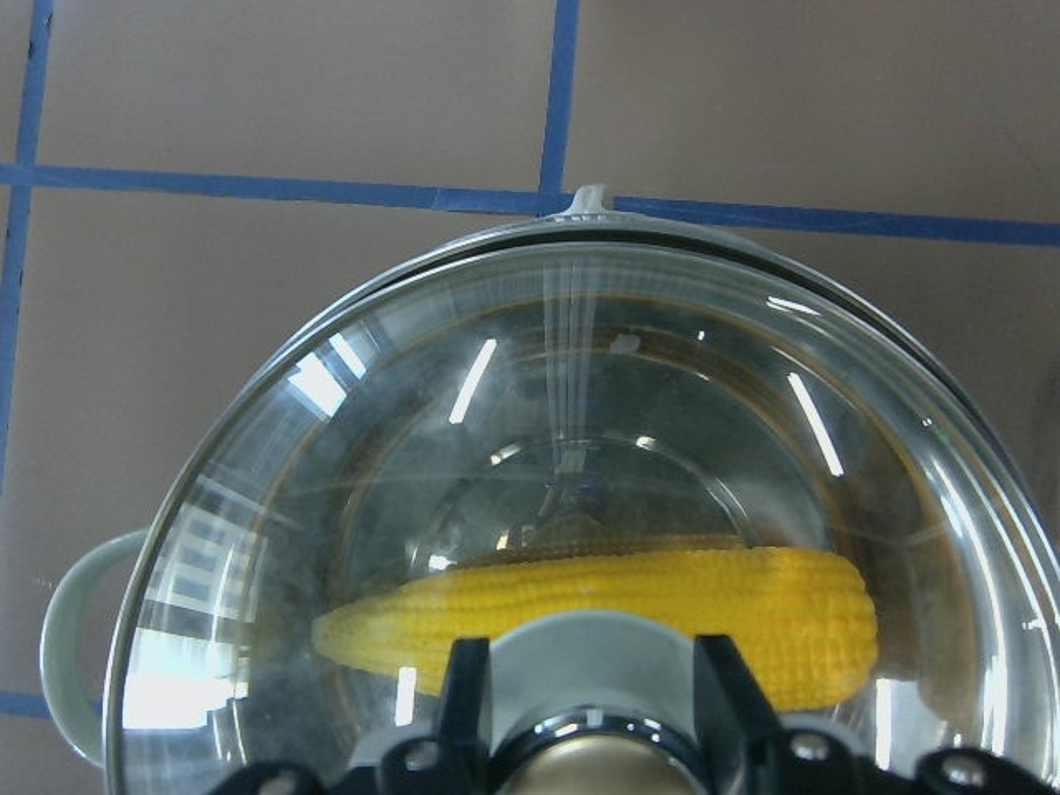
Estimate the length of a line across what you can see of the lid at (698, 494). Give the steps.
Physical size ≈ 22.7 cm
Edge pixels: (166, 501), (1020, 490)
Size in the image = √((1020 − 166)² + (501 − 490)²) = 854 px
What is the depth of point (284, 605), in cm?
24.6
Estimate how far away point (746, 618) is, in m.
0.230
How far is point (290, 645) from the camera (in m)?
0.247
